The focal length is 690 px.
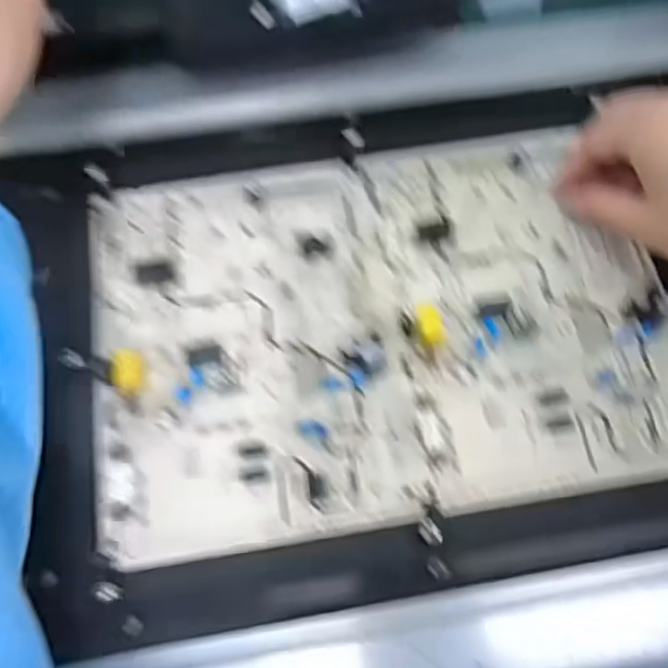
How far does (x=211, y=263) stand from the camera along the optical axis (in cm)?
37.2

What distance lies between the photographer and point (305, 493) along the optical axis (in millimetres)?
318

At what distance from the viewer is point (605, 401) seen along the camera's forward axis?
12.78 inches

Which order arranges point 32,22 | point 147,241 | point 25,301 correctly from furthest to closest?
point 147,241 → point 32,22 → point 25,301

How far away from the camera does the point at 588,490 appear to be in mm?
310

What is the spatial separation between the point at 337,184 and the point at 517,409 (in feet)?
0.521

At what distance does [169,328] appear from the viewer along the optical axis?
357 mm

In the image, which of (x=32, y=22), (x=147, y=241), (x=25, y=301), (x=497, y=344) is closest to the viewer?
(x=25, y=301)

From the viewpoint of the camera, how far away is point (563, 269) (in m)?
0.356

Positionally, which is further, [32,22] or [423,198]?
[423,198]

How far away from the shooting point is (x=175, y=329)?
35.7 centimetres

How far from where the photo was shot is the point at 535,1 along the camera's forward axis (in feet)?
1.363

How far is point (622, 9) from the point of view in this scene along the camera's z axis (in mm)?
422

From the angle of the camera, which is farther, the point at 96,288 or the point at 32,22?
the point at 96,288

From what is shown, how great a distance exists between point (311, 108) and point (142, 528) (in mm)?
241

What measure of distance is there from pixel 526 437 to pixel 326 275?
132 mm

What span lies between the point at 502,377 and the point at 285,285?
121mm

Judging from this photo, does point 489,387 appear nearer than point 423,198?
Yes

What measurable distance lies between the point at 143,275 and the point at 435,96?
195mm

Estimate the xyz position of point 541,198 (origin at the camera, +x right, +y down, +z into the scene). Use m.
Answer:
(0.114, -0.074, 0.373)

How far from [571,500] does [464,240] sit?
0.478 feet

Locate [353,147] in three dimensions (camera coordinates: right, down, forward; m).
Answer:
(0.012, -0.102, 0.387)

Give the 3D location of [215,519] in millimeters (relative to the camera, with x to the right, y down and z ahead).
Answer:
(-53, 85, 315)
